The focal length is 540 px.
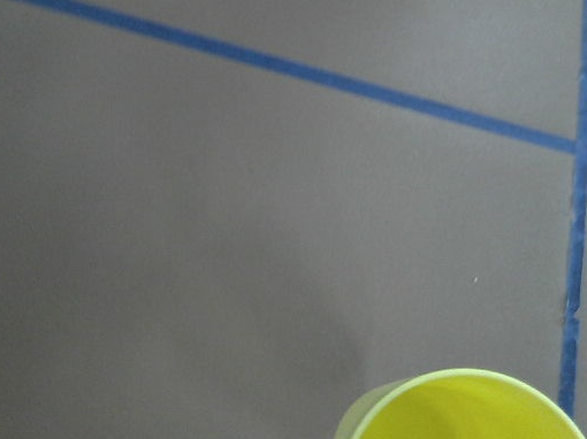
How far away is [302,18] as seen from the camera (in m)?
0.316

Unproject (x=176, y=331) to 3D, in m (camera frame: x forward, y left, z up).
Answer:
(0.264, 0.057, -0.055)

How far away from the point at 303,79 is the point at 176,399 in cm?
18.4

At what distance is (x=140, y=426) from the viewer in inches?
9.91

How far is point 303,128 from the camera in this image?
0.300 metres

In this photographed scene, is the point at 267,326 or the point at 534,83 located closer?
the point at 267,326

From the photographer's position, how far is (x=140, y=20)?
300 millimetres

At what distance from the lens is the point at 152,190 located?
0.279m

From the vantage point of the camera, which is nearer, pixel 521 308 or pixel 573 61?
pixel 521 308

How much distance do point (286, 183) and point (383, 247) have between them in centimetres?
6.4

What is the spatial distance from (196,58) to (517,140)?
0.195 meters

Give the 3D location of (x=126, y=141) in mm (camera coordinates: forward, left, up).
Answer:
(283, 88, 41)

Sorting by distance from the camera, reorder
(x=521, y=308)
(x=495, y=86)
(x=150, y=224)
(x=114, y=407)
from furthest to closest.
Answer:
(x=495, y=86) > (x=521, y=308) > (x=150, y=224) > (x=114, y=407)

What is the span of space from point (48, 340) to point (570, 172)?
0.303 metres

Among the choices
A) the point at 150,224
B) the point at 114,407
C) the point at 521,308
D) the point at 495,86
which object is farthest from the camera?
the point at 495,86

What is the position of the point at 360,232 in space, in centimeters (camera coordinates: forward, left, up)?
(29.1, -3.7, -0.7)

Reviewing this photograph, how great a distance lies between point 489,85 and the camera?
1.069ft

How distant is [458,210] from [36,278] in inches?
8.85

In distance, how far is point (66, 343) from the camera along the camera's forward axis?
25.6cm

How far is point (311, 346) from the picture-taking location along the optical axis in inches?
10.74

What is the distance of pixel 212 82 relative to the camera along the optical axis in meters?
0.298

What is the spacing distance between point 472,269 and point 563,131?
0.110m

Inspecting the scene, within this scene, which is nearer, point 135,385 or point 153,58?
point 135,385
